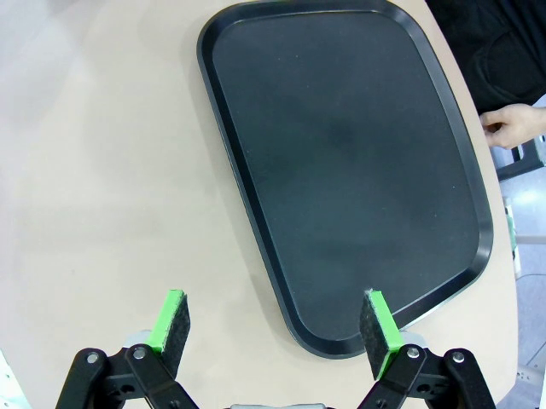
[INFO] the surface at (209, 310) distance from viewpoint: 24.1 cm
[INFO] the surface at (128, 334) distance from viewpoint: 22.4 cm
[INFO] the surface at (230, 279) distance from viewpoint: 24.7 cm
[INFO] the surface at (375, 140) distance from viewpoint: 28.0 cm
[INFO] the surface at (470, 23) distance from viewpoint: 32.4 cm
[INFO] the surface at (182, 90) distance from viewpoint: 24.7 cm
